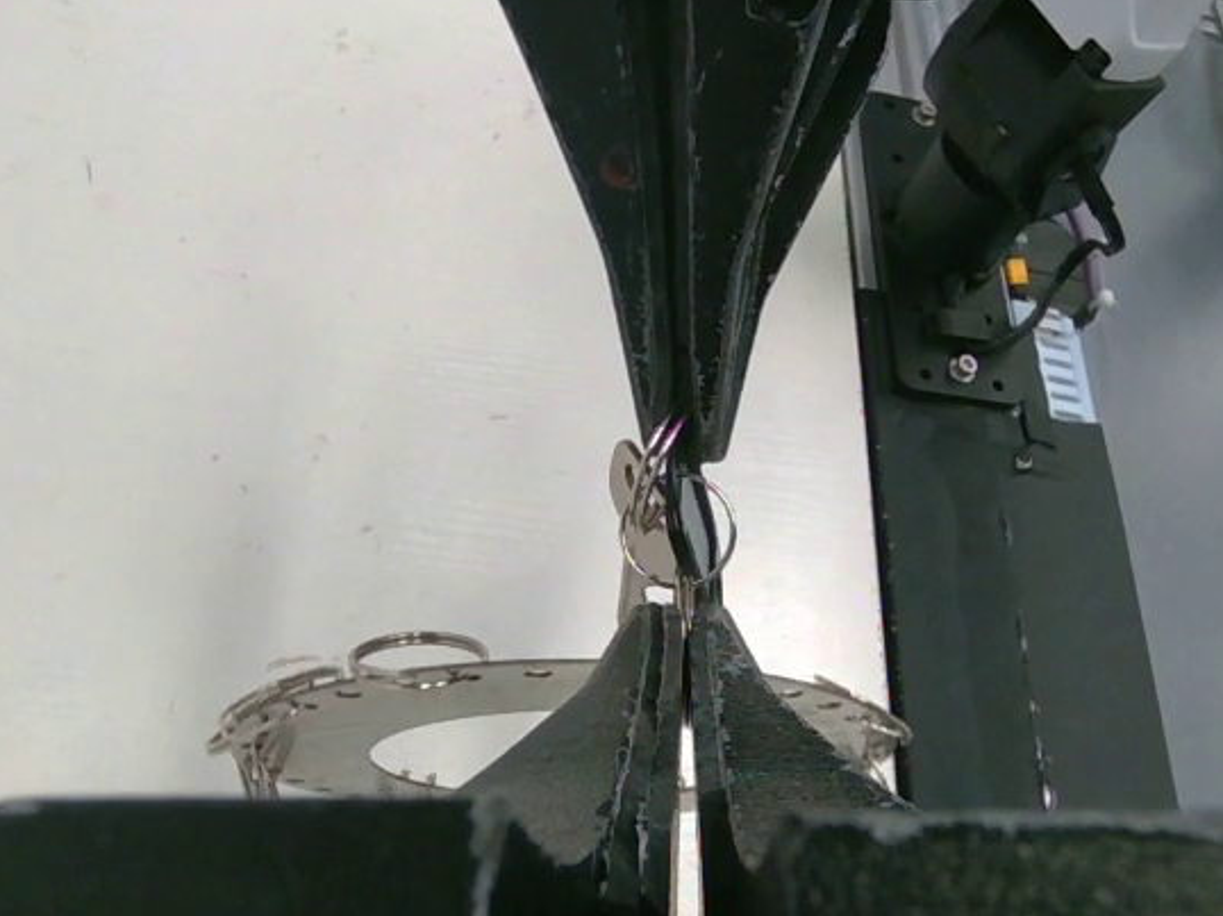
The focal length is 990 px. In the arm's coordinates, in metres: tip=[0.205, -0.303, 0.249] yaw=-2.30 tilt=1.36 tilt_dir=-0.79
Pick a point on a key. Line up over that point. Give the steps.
Key: pixel (694, 526)
Going straight down, the gripper lands at: (514, 846)
Error right in the image: about 0.002 m
Error up in the image: about 0.020 m
Image right, in the arm's axes = (cos(yaw), sin(yaw)) = (cos(-2.30), sin(-2.30)) = (-0.666, -0.746)
Image up, in the arm's axes = (-sin(yaw), cos(yaw)) = (0.746, -0.666)
Move = error right * image right + error up * image up = 0.002 * (-0.666, -0.746) + 0.020 * (0.746, -0.666) = (0.014, -0.015) m
New position = tip + move = (0.205, -0.303) + (0.014, -0.015) = (0.219, -0.318) m
Length of the move = sqrt(0.014^2 + (-0.015)^2) = 0.021 m
Already lined up (within 0.02 m)? 0.021 >= 0.02, so no
